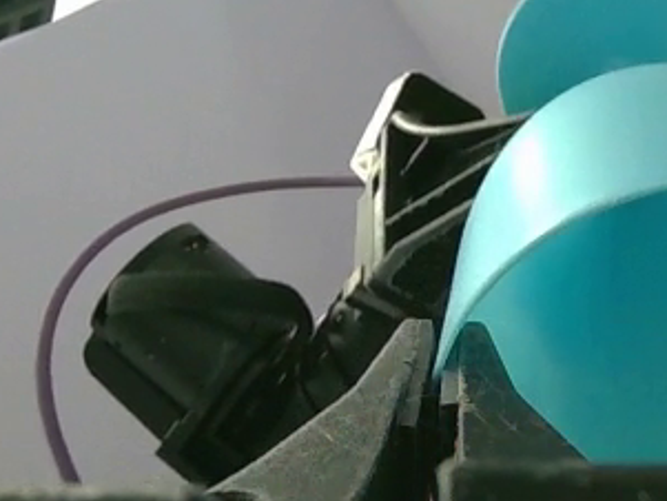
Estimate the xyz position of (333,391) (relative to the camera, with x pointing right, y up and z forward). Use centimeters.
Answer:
(0.1, -5.0, 31.3)

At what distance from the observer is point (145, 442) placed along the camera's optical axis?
882 millimetres

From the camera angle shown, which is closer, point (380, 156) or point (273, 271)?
point (380, 156)

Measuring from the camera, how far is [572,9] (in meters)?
0.245

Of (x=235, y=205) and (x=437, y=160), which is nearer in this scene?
(x=437, y=160)

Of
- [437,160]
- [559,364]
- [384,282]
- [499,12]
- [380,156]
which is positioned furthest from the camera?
[499,12]

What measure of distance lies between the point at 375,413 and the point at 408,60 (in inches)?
38.89

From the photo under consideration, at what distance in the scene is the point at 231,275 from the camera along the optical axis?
34.4 cm

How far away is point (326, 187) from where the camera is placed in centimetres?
99.3

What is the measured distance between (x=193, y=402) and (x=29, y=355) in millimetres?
591

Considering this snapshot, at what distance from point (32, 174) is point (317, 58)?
331 mm

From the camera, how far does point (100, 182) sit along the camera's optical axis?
931mm

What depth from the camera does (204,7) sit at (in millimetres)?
1001

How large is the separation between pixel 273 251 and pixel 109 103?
22.8cm

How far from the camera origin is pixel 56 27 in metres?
0.956

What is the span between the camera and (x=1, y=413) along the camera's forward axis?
2.830 ft

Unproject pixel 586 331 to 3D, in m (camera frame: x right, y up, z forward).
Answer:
(0.051, -0.017, 0.172)

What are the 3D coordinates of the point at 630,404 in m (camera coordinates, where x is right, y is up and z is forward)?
(0.058, -0.031, 0.166)

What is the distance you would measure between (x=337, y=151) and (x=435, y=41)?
182mm

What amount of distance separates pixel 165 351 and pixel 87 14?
71.8cm

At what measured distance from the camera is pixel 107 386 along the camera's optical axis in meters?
0.364

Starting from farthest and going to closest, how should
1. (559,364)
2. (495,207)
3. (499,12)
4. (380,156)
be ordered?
(499,12), (380,156), (559,364), (495,207)

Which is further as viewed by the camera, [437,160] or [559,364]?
[437,160]
